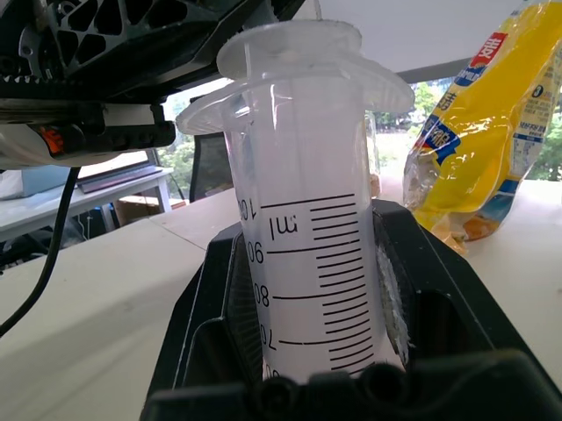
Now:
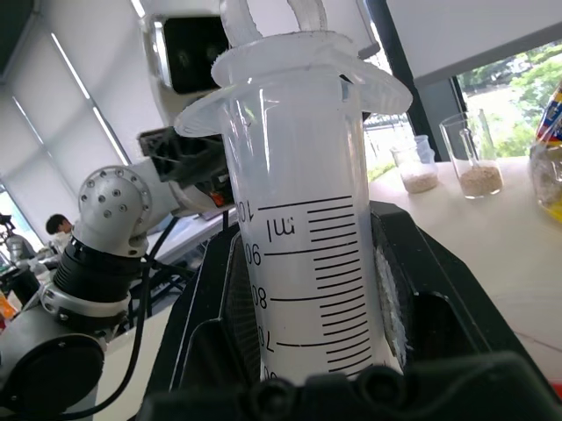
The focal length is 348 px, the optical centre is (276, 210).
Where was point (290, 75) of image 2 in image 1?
moved
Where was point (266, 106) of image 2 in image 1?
moved
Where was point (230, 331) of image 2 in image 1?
on the gripper
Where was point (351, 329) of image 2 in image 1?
moved
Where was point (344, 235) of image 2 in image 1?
moved
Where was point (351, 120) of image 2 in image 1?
moved
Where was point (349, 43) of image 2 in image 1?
moved
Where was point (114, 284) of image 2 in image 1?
out of view
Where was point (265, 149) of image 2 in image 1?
moved
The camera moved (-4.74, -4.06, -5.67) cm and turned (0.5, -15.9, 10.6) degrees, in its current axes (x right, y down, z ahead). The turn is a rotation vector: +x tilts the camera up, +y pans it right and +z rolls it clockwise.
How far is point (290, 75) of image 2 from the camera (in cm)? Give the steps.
Same point in image 1: it moved, so can't triangulate
Estimated depth ≈ 7.5 cm
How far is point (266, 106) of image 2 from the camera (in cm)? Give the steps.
Same point in image 1: it moved, so can't triangulate
Estimated depth ≈ 7.7 cm
